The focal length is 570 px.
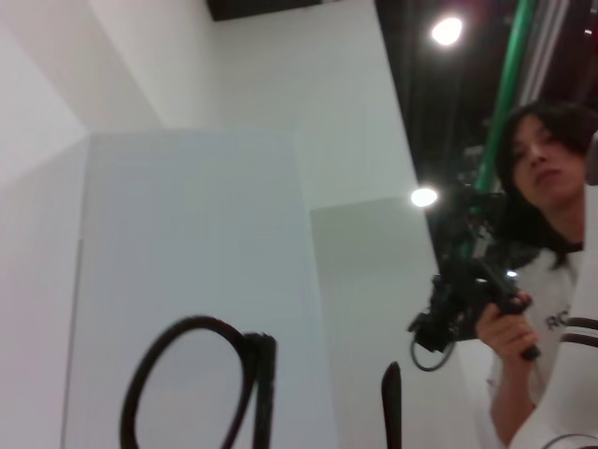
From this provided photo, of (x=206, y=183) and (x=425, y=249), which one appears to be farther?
(x=425, y=249)

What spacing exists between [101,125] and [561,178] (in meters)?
0.91

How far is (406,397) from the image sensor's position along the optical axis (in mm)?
1703

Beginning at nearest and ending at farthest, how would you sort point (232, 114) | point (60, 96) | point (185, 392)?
point (185, 392)
point (60, 96)
point (232, 114)

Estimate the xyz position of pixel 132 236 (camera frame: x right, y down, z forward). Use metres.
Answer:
(-0.277, 0.015, 0.982)

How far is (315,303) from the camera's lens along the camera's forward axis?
90.0cm

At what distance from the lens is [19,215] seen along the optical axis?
813 millimetres

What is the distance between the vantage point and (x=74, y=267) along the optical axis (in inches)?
37.17

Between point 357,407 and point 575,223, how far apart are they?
952mm

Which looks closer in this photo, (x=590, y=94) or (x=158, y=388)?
(x=158, y=388)

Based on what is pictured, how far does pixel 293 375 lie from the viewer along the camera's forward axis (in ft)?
2.75

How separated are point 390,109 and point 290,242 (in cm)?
148.6

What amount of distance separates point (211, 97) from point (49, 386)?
5.575 ft

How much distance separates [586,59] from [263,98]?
2012 mm

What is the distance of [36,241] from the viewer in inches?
33.32

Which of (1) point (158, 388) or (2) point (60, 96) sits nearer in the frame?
(1) point (158, 388)

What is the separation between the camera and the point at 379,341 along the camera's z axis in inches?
71.68

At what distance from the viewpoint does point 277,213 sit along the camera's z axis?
0.99 meters

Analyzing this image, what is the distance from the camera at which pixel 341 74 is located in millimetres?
2433

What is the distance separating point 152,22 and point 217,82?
2.480 ft

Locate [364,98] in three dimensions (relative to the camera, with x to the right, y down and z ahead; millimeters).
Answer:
(296, -531, 2349)

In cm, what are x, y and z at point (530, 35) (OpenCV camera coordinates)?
(138.2, -112.3, 335.2)

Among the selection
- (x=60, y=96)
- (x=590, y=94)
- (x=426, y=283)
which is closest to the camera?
(x=60, y=96)
